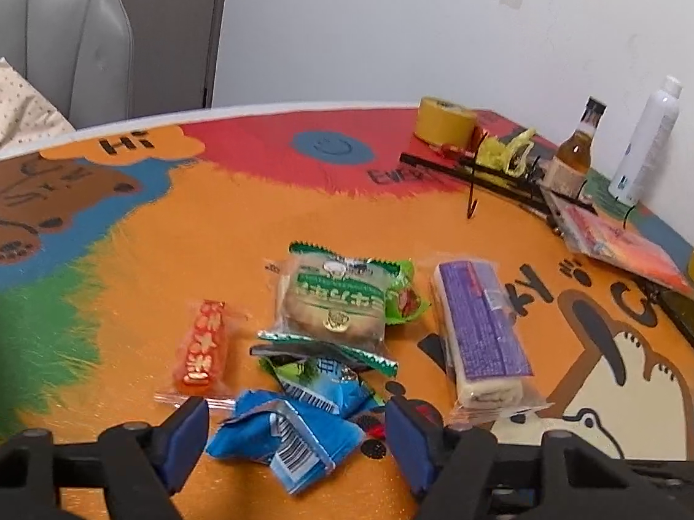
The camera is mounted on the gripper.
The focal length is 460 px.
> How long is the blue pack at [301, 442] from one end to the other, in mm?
52
